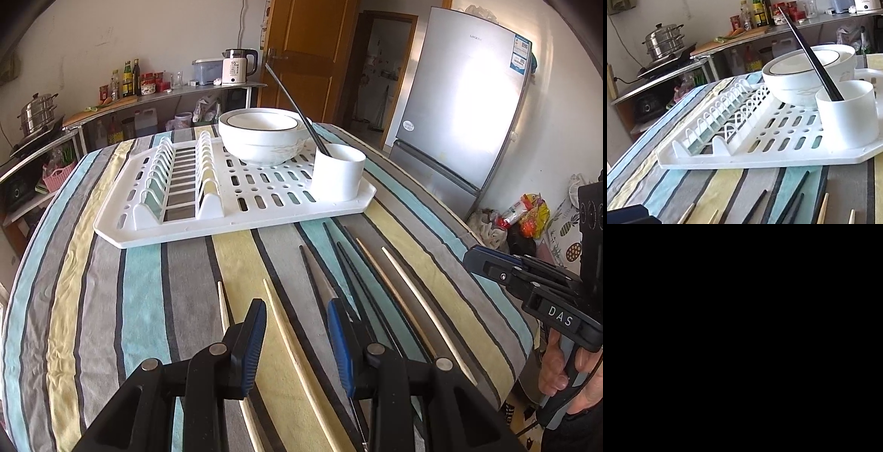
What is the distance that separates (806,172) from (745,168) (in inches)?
3.18

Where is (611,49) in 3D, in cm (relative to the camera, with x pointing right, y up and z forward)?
(-97.9, 48.9, 167.4)

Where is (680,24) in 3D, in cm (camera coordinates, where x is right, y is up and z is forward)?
(-51.4, 67.1, 186.0)

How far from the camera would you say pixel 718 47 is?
141.9cm

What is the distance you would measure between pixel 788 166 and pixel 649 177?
9.87 inches

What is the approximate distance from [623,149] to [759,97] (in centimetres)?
142.6

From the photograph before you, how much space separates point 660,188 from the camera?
373 mm

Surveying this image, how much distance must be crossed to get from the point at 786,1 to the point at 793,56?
1.384 meters

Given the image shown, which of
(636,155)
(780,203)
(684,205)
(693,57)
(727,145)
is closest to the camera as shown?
(780,203)

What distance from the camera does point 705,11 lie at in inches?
70.92

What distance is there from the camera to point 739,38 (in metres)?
1.414

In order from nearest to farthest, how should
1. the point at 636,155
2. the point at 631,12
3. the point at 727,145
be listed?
1. the point at 727,145
2. the point at 636,155
3. the point at 631,12

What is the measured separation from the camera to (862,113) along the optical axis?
0.258 metres

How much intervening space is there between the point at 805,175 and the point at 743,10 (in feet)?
5.399

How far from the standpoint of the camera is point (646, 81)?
5.271ft

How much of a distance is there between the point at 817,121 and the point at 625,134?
1637 mm

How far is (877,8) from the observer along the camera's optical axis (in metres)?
1.209

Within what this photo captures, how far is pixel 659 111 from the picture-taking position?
1728 mm

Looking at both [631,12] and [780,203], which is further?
[631,12]

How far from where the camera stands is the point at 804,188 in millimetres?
261

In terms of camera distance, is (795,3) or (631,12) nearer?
(795,3)

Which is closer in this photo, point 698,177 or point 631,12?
point 698,177

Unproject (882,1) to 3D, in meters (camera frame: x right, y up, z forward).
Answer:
(0.689, 0.652, 1.206)
